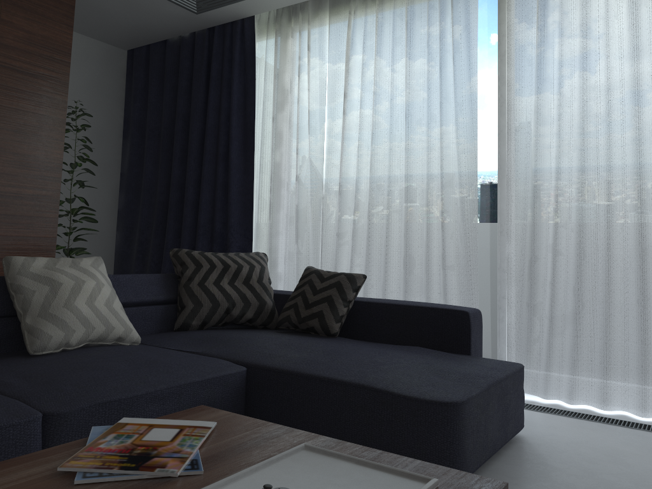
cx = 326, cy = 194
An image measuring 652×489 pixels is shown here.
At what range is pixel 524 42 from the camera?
10.5 ft

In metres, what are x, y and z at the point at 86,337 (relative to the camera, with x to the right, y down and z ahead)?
(-0.98, 0.59, 2.29)

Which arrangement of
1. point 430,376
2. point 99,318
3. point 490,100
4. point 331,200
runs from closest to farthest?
1. point 430,376
2. point 99,318
3. point 490,100
4. point 331,200

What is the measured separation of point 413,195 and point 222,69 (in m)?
1.99

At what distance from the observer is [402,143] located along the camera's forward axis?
369cm

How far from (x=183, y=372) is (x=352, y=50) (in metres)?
2.56

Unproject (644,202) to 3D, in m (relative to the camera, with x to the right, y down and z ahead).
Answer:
(1.57, 0.04, 2.76)

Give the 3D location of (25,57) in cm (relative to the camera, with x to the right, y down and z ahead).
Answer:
(-182, -83, 341)

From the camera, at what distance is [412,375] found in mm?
2086

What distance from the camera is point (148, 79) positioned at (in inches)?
201

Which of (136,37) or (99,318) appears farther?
(136,37)

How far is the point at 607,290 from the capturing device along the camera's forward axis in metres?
2.83

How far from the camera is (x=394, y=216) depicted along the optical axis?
143 inches

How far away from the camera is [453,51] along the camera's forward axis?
3.47 meters

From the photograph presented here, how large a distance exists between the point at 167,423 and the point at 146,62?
4.39m

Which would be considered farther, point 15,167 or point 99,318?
point 15,167

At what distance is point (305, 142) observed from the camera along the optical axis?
4097 mm

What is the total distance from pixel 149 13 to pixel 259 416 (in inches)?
132

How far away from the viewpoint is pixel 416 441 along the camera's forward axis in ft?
6.00

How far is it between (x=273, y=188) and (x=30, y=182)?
5.23 ft

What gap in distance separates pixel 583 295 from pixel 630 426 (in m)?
0.63

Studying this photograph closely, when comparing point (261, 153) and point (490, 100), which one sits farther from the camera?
point (261, 153)

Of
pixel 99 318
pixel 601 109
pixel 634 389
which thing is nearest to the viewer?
pixel 99 318
